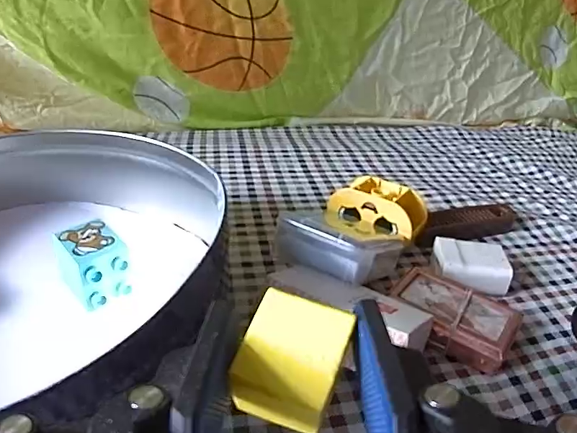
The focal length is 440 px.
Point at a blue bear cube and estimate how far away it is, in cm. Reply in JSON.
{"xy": [91, 254], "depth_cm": 20.8}
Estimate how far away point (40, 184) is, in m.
0.301
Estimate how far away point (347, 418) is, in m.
0.175
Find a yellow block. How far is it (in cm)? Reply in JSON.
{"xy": [284, 371], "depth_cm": 10.1}
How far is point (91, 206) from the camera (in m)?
0.312
